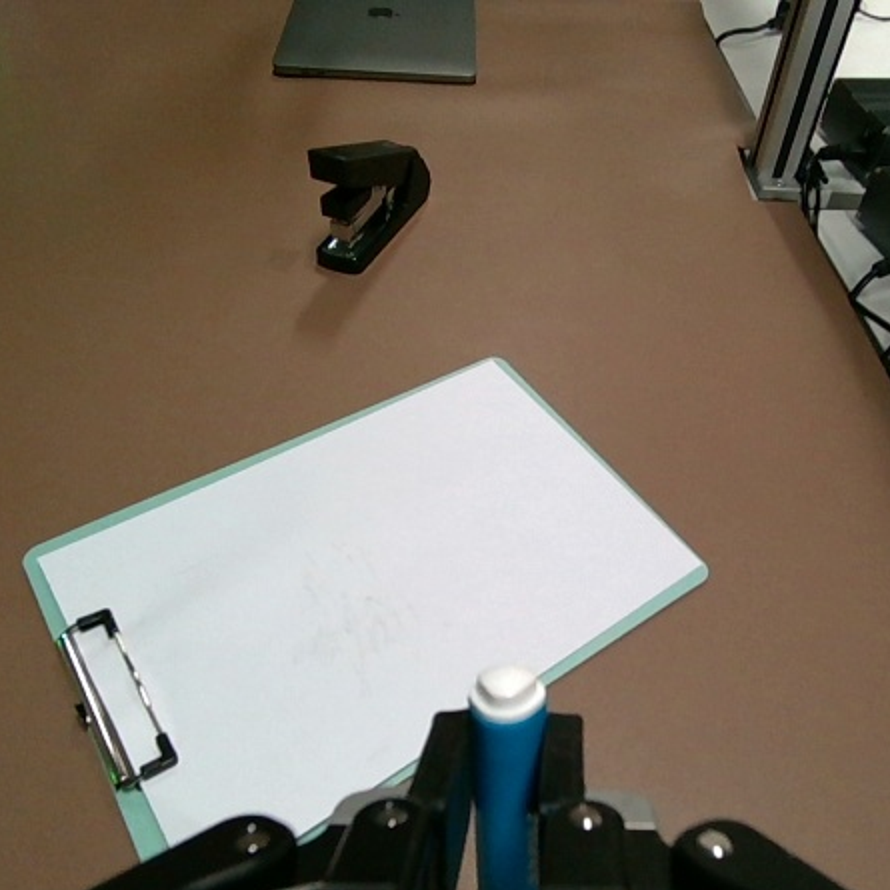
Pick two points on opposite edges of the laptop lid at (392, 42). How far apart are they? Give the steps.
Actual span ~ 21.2 cm
Edges: (281, 42), (475, 42)
Span in pixels = 475 - 281 = 194 px
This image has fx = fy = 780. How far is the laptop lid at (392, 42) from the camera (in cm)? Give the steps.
Distance = focal length * actual span / span in pixels = 780 * 21.2 / 194 = 85.2 cm
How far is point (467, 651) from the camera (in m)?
0.40
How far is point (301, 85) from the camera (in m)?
0.79
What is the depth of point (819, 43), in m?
0.67
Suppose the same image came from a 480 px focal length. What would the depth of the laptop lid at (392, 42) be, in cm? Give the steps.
Distance = focal length * actual span / span in pixels = 480 * 21.2 / 194 = 52.5 cm
